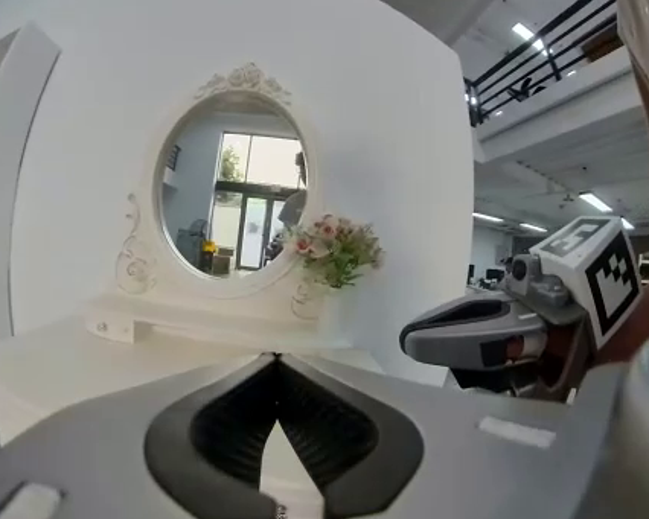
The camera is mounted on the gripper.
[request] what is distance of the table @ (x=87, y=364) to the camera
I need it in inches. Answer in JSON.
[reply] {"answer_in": 12.2}
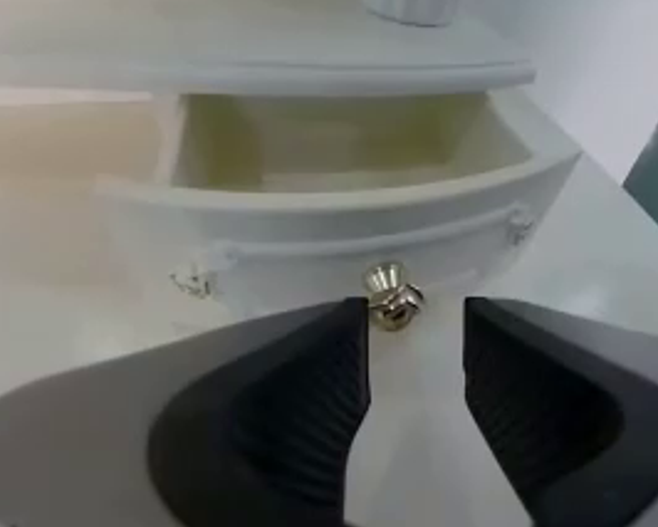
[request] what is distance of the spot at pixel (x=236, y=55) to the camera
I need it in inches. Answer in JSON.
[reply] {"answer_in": 5.1}
